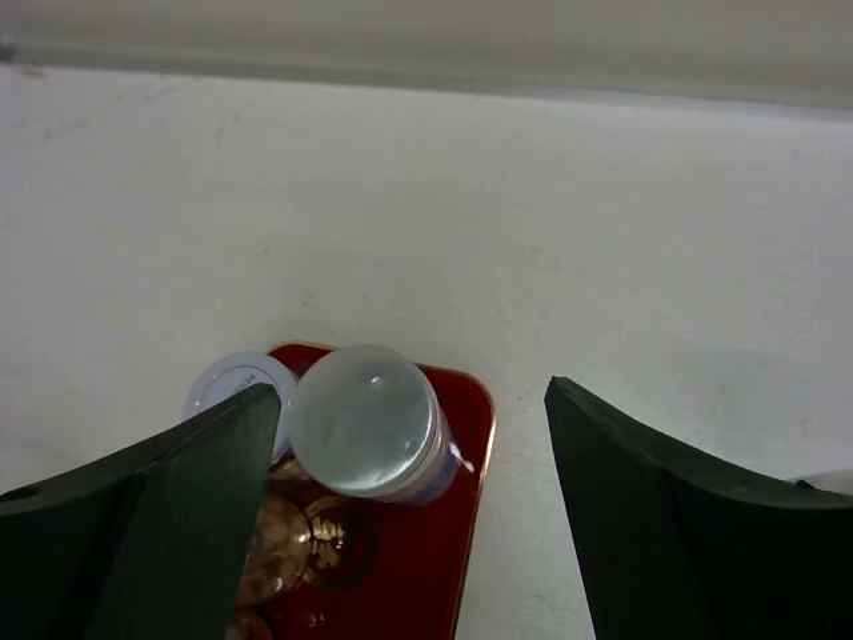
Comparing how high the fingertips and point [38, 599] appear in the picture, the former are higher.
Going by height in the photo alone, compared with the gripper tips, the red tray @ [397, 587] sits lower.
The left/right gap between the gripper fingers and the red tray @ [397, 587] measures 14 mm left.
